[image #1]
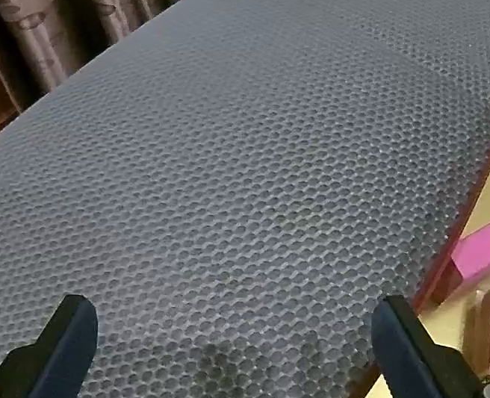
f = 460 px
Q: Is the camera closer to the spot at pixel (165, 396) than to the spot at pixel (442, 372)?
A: No
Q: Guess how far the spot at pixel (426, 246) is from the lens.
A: 20.2 cm
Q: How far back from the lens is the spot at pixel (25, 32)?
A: 55.6 cm
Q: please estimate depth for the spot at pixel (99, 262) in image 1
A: 21.8 cm
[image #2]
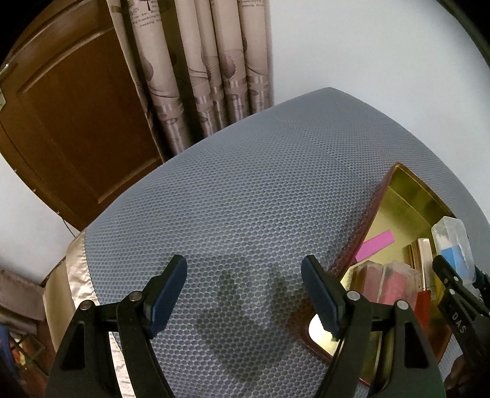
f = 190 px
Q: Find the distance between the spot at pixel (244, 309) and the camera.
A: 15.3 cm
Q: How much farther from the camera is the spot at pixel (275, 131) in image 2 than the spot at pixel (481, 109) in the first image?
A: 4.6 cm
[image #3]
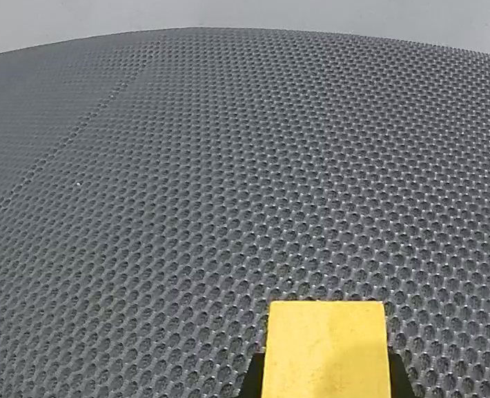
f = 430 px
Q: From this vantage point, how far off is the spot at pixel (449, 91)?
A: 25.7 cm
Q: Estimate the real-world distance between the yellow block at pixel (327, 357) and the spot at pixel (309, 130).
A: 16.4 cm
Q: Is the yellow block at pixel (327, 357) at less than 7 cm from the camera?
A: No
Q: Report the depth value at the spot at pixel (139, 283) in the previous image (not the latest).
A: 16.8 cm
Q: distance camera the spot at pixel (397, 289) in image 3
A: 15.7 cm
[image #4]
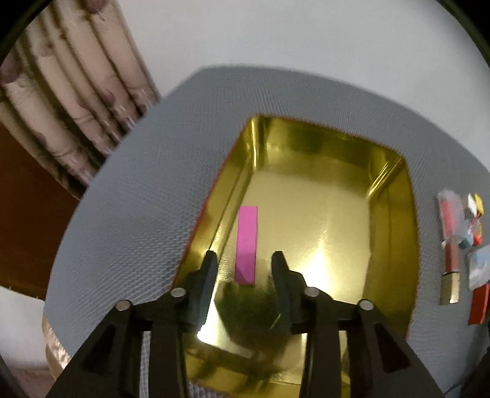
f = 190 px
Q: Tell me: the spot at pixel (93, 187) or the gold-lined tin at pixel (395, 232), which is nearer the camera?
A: The gold-lined tin at pixel (395, 232)
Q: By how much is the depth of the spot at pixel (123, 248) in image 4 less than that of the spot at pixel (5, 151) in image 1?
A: 7.8 cm
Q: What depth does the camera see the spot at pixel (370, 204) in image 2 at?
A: 20.0 cm
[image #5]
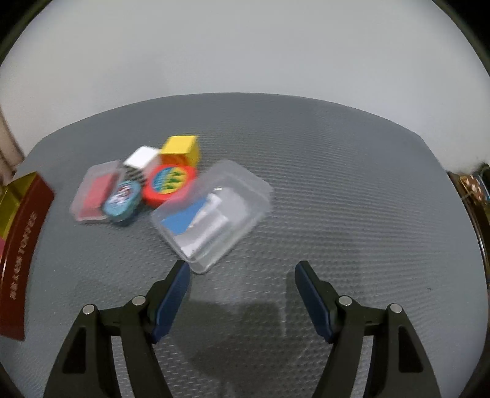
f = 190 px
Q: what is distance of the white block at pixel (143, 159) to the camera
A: 15.4 cm
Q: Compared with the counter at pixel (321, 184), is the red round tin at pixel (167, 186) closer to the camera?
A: Yes
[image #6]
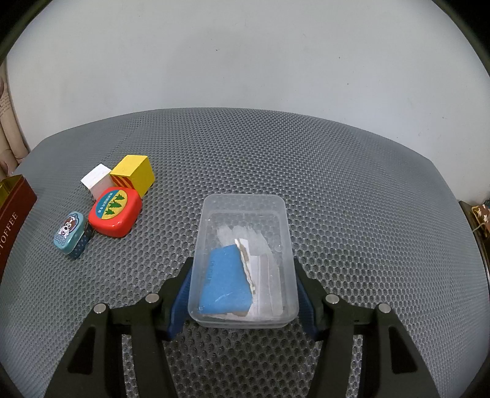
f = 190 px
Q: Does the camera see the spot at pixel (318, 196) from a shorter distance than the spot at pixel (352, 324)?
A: No
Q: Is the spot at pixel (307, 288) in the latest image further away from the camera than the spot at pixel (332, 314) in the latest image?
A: Yes
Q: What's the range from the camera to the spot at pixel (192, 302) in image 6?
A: 8.9 cm
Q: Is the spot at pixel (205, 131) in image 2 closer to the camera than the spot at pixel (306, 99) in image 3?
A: No
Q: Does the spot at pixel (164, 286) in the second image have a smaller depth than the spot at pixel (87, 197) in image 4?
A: Yes
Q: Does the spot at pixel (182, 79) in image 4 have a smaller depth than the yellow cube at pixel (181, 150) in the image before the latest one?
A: No
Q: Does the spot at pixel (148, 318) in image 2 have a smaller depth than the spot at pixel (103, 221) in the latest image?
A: Yes
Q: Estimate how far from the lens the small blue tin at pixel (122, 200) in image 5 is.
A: 13.9 cm
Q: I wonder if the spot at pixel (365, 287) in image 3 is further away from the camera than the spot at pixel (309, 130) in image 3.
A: No
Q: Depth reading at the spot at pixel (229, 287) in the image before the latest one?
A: 12.1 cm
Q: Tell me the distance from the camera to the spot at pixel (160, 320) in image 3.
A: 16.6 cm
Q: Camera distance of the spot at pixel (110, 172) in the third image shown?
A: 24.0 cm
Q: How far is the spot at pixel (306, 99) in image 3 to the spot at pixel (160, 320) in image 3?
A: 16.5 cm
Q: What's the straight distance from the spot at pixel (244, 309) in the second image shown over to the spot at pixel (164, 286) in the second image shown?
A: 10.1 cm
